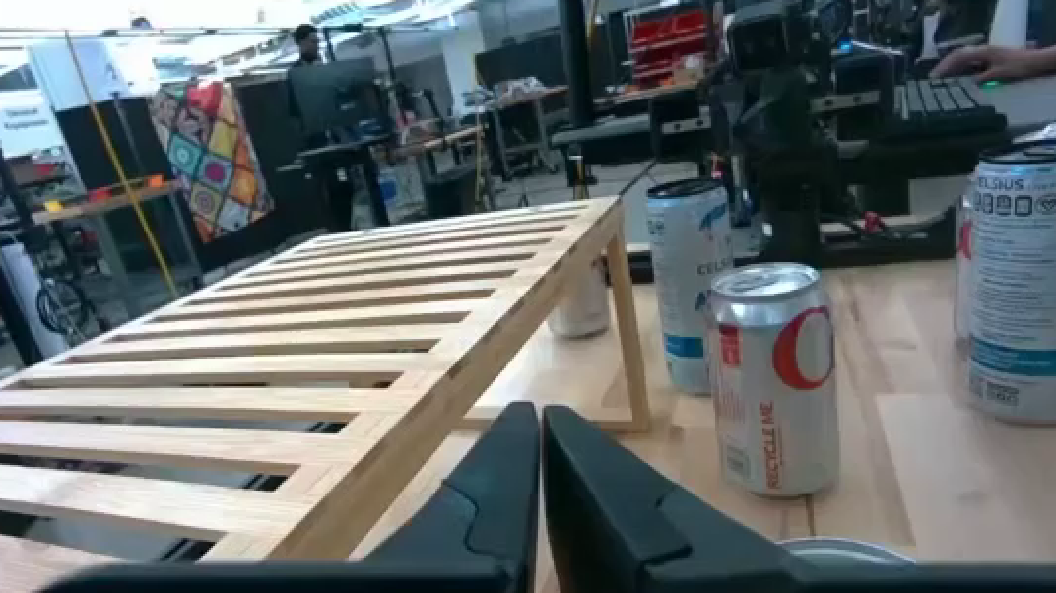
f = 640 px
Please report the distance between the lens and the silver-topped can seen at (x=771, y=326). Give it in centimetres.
approx. 32.2 cm

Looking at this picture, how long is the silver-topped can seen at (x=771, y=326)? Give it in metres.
approx. 0.129 m

